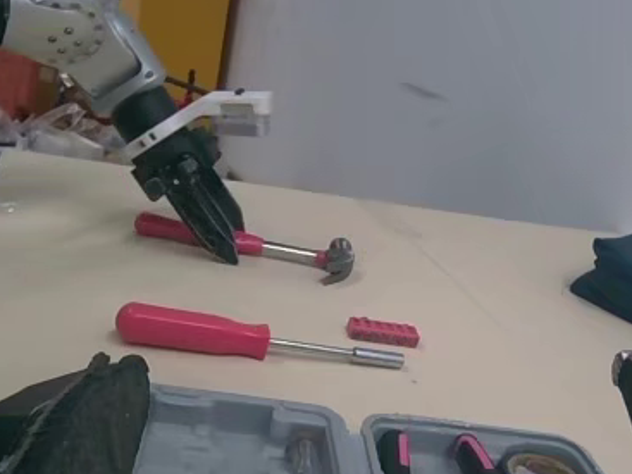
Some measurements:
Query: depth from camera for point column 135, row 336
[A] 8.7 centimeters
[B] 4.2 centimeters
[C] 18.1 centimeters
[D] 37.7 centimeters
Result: [D]
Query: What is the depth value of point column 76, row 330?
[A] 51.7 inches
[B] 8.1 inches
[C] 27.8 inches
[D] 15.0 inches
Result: [D]
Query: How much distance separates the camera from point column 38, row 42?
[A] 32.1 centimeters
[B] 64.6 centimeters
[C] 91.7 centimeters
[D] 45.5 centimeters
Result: [D]
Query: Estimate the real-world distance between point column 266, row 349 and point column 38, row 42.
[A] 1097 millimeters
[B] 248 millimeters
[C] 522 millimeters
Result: [B]
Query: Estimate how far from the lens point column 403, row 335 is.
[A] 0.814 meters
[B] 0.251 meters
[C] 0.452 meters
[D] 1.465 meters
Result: [C]
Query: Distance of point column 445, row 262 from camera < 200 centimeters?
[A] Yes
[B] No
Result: [A]
